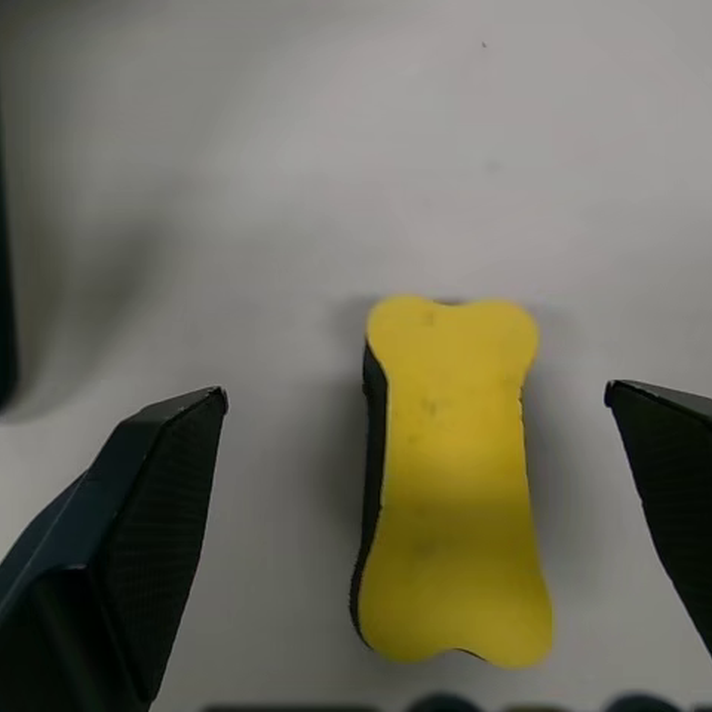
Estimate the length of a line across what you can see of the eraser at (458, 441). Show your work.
Physical size ≈ 6.6 cm
Opposite edges: (450, 649), (464, 302)
Size in the image = √((464 - 450)² + (649 - 302)²) = 347 px
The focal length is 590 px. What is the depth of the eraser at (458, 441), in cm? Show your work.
Depth = focal length × physical size / size in the image = 590 × 6.6 / 347 = 11.2 cm
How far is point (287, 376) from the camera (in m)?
0.129
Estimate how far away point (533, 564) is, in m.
0.106
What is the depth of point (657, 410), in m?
0.088
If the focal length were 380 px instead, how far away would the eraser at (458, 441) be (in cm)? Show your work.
Depth = focal length × physical size / size in the image = 380 × 6.6 / 347 = 7.2 cm
